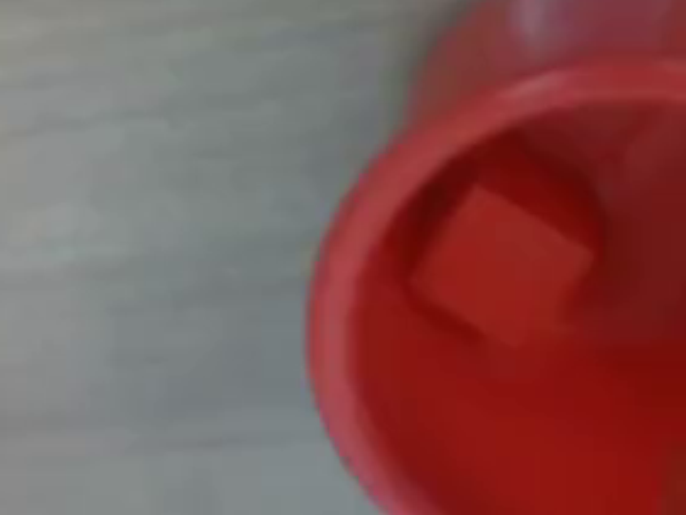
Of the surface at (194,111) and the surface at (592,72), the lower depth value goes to the surface at (592,72).
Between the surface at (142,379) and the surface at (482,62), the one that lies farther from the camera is the surface at (142,379).
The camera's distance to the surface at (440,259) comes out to 26.1 centimetres.
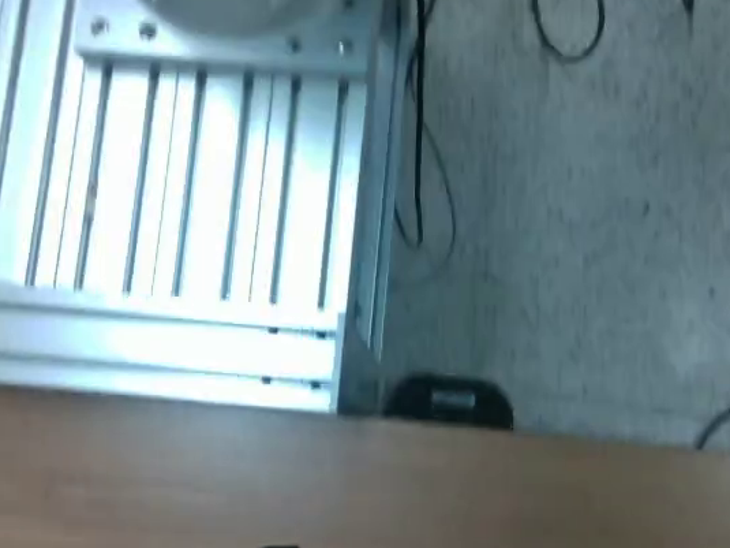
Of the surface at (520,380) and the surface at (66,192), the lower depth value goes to the surface at (66,192).
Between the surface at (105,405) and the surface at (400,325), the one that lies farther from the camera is the surface at (400,325).
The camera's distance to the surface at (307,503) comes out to 54.1 centimetres.
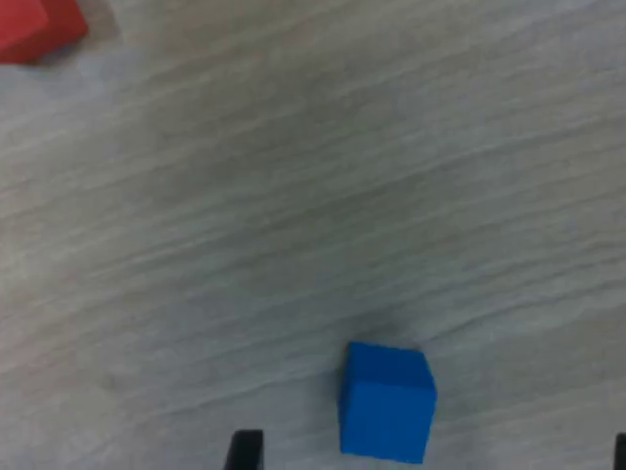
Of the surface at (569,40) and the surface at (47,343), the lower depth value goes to the surface at (569,40).
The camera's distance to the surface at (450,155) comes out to 18.2 centimetres.
